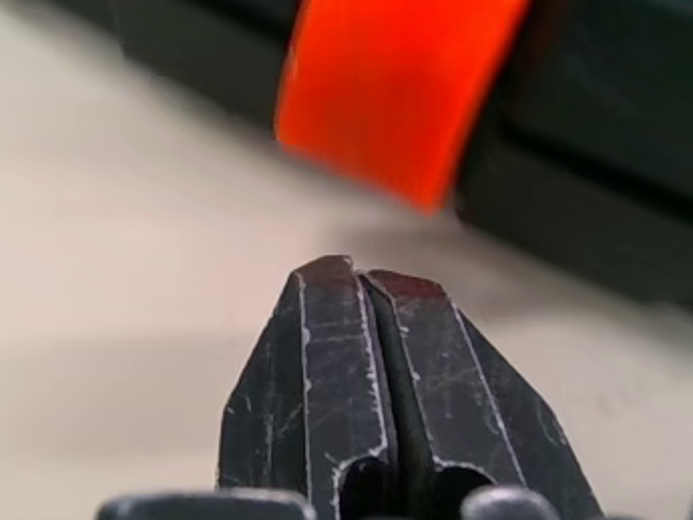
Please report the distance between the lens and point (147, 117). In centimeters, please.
about 15.4 centimeters

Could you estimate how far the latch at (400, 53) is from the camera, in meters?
about 0.110 meters

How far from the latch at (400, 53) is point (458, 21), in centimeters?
about 0.9 centimeters

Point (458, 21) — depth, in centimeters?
about 10.5 centimeters

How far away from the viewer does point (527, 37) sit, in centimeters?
about 11.1 centimeters

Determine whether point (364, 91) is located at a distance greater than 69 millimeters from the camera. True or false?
true

